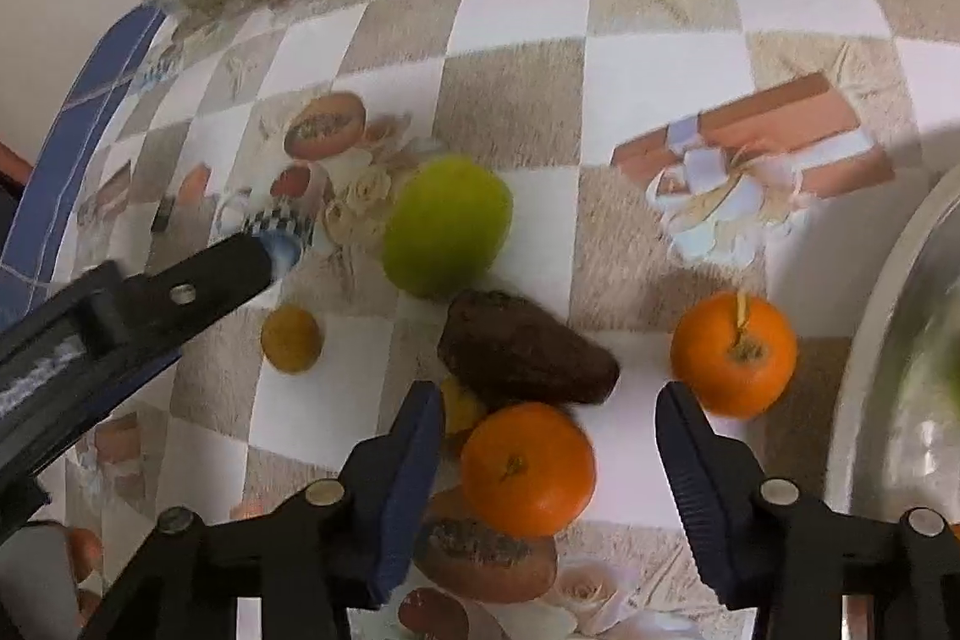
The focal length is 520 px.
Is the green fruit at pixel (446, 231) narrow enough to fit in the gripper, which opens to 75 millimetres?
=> Yes.
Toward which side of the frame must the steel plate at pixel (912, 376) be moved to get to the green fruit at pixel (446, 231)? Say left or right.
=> left
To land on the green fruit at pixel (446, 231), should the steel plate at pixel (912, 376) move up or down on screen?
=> up
